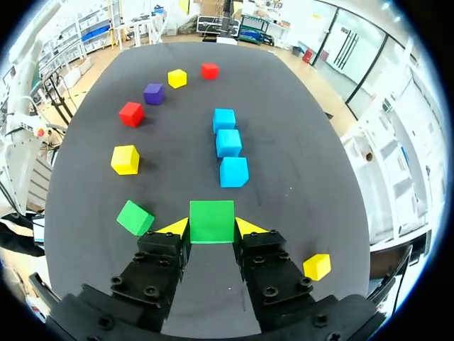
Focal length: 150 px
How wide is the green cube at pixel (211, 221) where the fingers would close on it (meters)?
About 0.030 meters, judging by the image.

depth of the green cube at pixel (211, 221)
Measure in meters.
Estimated at 0.094 meters.

